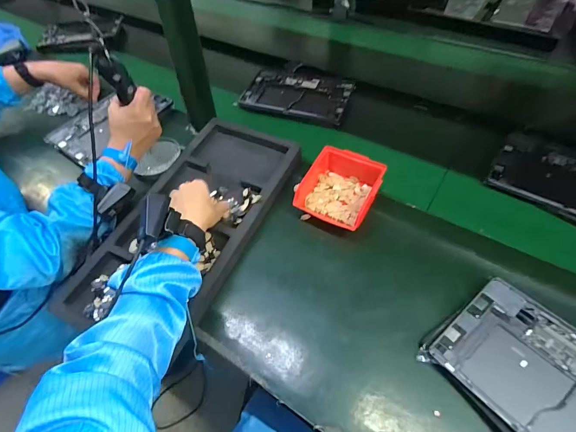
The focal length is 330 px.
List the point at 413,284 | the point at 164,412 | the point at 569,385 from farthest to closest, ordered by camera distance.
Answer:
1. the point at 164,412
2. the point at 413,284
3. the point at 569,385

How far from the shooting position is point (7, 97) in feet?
2.46

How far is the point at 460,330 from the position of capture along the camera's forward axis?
473 mm

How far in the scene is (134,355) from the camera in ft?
1.13

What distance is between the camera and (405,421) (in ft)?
1.39

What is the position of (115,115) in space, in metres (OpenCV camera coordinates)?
(-0.317, -0.185, 0.594)

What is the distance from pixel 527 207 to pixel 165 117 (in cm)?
78.4

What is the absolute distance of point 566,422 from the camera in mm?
392

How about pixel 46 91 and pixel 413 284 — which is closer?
pixel 413 284

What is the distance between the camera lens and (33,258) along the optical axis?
0.50 m

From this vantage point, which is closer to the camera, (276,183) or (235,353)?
(235,353)

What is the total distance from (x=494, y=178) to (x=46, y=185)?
0.94 m

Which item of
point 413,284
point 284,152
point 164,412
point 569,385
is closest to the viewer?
point 569,385

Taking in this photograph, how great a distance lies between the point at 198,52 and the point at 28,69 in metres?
0.45

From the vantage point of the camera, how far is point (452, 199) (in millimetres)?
707

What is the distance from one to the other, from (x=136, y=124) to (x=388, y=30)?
100.4 centimetres

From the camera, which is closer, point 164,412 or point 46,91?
point 46,91

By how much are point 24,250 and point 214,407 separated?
0.80m

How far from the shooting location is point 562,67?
980 millimetres

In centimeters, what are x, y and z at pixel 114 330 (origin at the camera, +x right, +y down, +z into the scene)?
(-18.9, 12.4, 35.1)

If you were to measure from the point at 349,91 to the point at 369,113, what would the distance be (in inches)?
15.98

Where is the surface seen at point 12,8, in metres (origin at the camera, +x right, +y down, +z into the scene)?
(-1.230, -0.924, 1.423)

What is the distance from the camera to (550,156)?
0.67 meters
